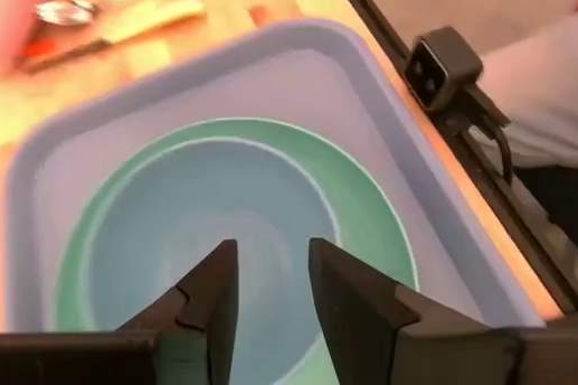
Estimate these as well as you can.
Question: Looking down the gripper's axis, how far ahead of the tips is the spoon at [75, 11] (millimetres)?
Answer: roughly 358 millimetres

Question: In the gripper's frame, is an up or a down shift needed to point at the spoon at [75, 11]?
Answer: up

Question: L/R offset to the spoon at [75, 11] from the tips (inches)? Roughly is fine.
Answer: 8 inches left

